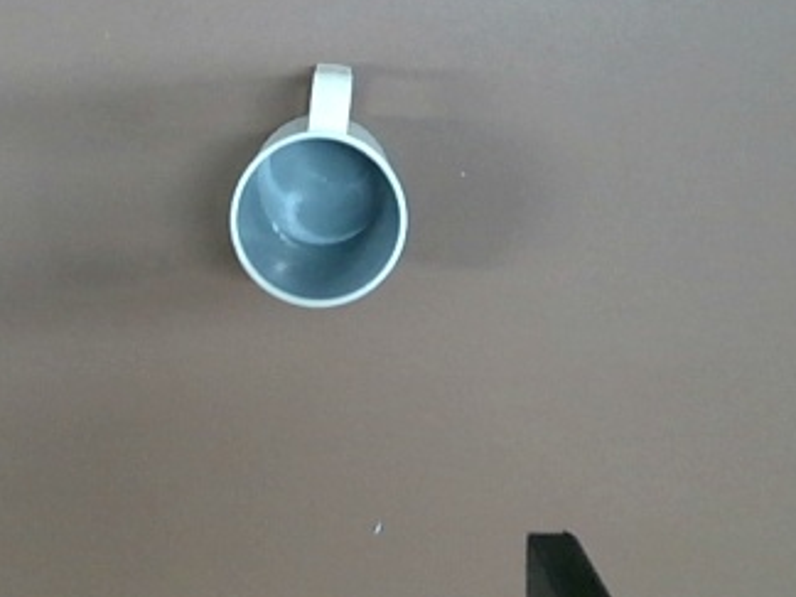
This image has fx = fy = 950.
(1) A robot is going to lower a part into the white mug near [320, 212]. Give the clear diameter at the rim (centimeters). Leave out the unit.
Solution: 8.2
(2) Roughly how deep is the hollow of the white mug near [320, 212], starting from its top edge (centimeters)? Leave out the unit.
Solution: 7.9
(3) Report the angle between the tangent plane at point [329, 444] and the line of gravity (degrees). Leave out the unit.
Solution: 90
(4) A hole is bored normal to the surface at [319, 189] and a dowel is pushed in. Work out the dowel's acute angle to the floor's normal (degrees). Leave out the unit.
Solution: 1
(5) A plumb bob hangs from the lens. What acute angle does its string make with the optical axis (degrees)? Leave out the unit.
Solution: 19
